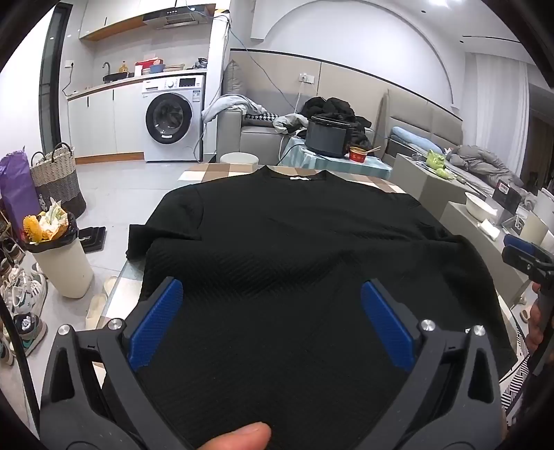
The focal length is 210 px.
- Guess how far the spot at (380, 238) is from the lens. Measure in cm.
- 41.7 cm
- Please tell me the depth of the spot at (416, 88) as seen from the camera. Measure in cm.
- 245.5 cm
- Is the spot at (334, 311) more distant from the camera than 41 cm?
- no
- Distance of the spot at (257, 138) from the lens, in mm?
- 1901 mm
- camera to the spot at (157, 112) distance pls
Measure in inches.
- 72.5 in
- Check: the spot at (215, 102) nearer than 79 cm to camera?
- no
